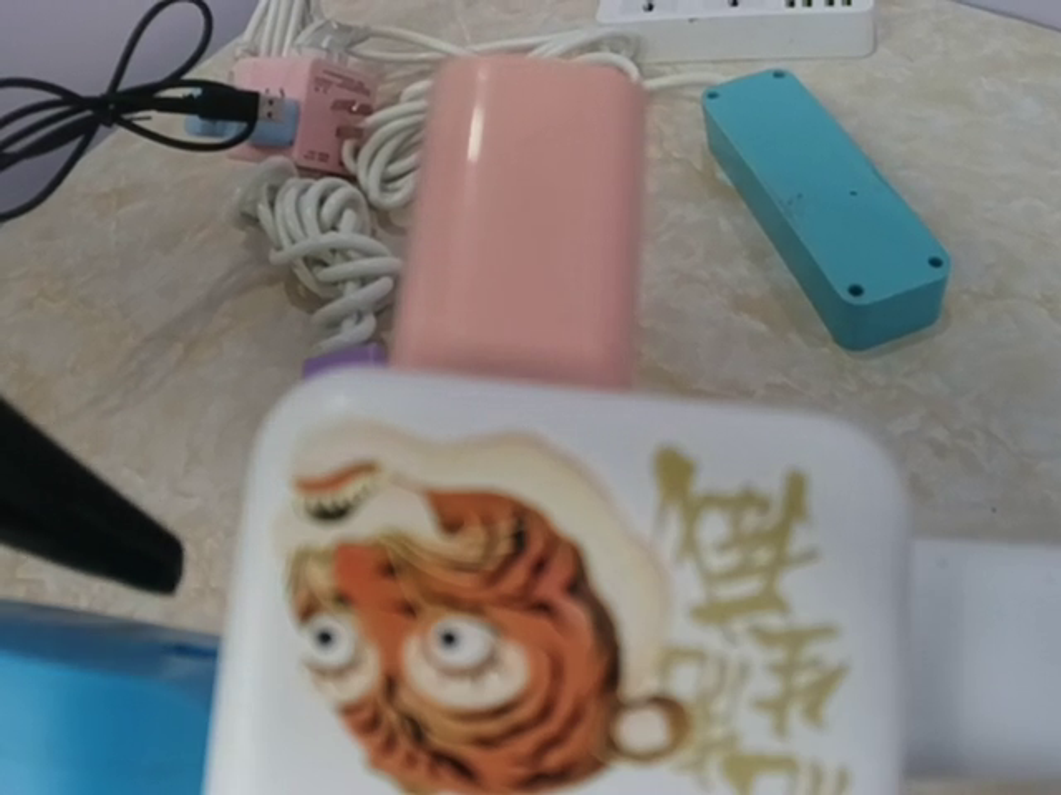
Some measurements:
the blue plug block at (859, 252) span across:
6 centimetres
